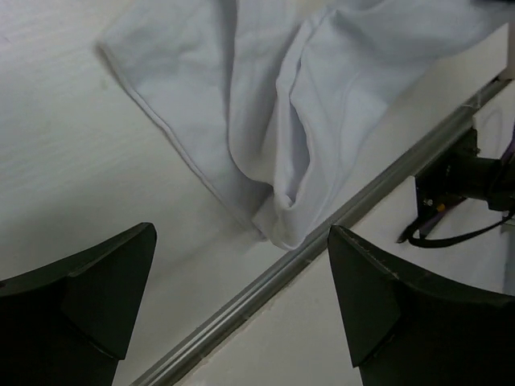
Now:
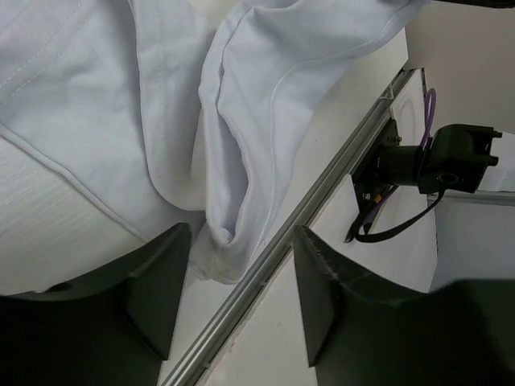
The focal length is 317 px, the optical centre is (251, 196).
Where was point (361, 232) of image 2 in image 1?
[416, 236]
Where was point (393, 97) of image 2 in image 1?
[479, 107]
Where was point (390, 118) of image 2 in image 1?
[471, 128]
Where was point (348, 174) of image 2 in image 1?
[412, 176]
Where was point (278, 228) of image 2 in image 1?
[332, 213]
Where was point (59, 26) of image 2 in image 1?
[180, 12]
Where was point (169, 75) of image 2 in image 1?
[257, 60]
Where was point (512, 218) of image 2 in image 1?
out of view
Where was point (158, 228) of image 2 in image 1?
[227, 188]
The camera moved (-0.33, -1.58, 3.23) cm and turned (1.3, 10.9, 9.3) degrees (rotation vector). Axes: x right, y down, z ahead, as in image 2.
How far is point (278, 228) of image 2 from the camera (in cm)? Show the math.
In image 1: (332, 213)
Lens distortion: small
Corrected for the turn = (332, 213) rotated by (-1.3, -10.9, -9.3) degrees = (273, 211)
Disparity in y = 211 − 228 = -17 px
Pixels from centre = 211 − 196 = 15 px
Depth = (focal length × move down − pixels from centre × move ahead) ÷ disparity = (317 × (-1.58) − 15 × 3.23) ÷ (-17) = (-500.86 − 48.45) ÷ (-17) = -549.31 ÷ (-17) = 32.3 cm
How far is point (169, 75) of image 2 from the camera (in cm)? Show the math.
In image 1: (257, 60)
Lens distortion: small
Corrected for the turn = (257, 60) rotated by (-1.3, -10.9, -9.3) degrees = (175, 71)
Disparity in x = 175 − 169 = 6 px, too small to triangulate
Depth by eye ≈ 20.8 cm
